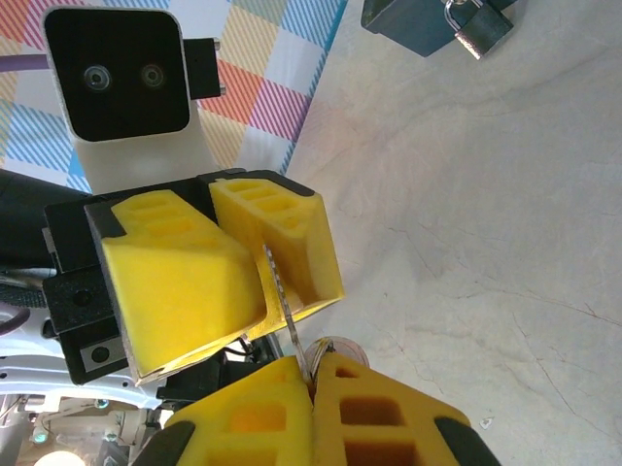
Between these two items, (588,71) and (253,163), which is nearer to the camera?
(588,71)

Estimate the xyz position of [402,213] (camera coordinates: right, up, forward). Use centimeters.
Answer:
(9.0, 2.0, 35.6)

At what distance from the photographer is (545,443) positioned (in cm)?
20.2

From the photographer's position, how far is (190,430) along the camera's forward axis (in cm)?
6.1

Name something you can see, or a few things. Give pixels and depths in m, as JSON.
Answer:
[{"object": "padlock", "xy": [472, 32], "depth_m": 0.291}, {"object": "key", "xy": [285, 311], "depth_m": 0.085}]

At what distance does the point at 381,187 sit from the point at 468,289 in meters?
0.160

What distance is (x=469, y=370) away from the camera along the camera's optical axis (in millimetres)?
254

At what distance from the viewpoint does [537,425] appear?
20.8 centimetres

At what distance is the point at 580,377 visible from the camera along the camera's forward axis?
0.639ft

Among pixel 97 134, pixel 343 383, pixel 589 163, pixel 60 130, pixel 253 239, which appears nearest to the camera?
pixel 343 383

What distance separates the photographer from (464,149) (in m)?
0.304

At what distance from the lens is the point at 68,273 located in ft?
0.426

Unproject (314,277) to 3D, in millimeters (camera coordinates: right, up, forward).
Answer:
(2, -10, 87)

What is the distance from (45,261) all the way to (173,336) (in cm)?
14.9

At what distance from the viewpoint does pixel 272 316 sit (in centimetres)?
8.9

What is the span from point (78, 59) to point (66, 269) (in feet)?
0.228

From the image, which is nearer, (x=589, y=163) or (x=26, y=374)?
(x=589, y=163)

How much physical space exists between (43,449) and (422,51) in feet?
4.957
